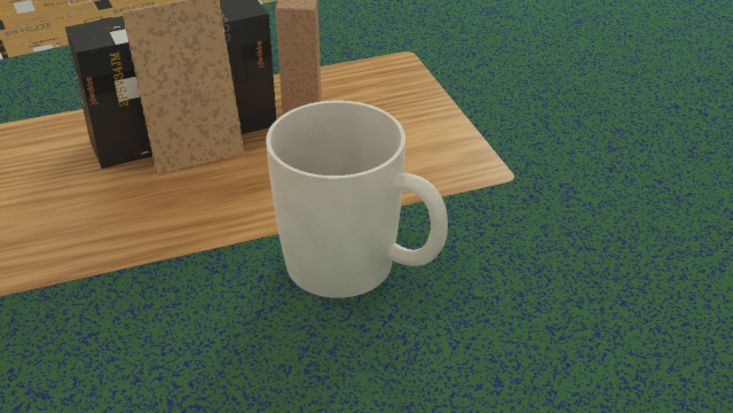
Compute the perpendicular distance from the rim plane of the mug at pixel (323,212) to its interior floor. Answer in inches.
3.5 in
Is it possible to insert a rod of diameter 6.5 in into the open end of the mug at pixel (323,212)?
no
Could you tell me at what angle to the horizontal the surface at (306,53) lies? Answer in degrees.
90°
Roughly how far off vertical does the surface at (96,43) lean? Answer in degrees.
88°
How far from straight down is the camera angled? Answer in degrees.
52°
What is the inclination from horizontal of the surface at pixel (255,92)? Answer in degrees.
90°
